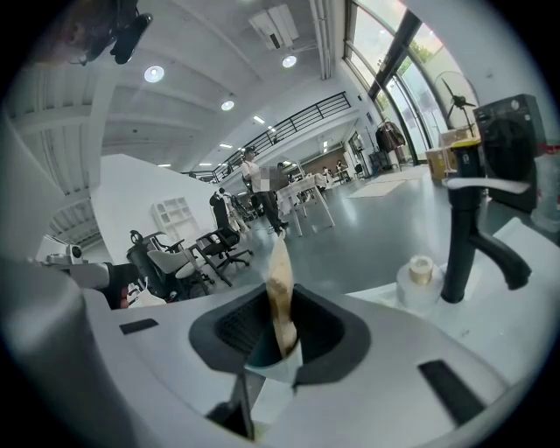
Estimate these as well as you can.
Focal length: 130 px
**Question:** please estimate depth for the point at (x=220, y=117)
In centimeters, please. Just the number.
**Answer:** 481

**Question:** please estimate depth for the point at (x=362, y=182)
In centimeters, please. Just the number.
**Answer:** 361

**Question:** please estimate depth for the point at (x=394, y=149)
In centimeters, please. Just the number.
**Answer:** 257

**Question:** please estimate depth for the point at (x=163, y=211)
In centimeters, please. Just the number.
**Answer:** 250

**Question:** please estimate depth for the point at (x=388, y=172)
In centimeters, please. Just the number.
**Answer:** 309

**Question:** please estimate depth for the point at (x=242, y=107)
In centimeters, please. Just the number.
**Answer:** 460

